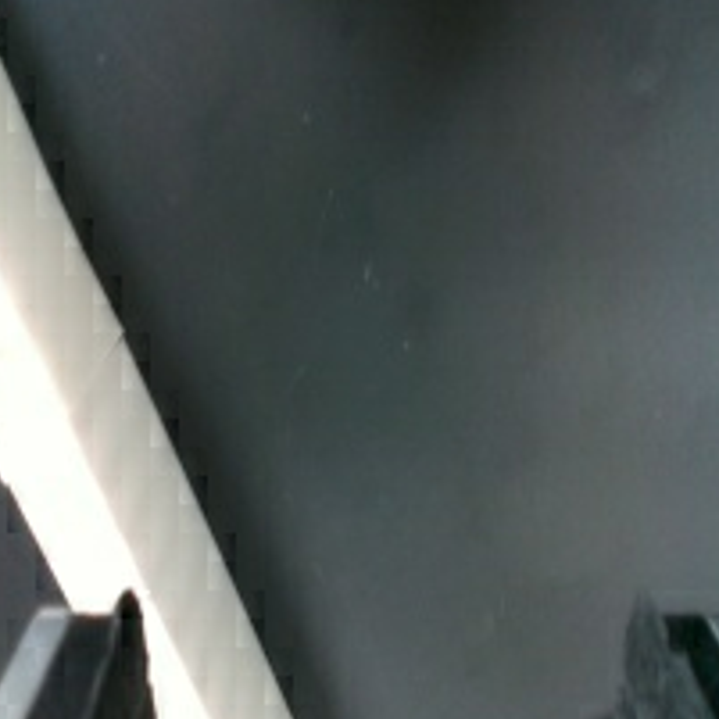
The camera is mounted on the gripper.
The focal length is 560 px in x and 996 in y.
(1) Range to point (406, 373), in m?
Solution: I'd say 0.158 meters.
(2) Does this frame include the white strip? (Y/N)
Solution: Y
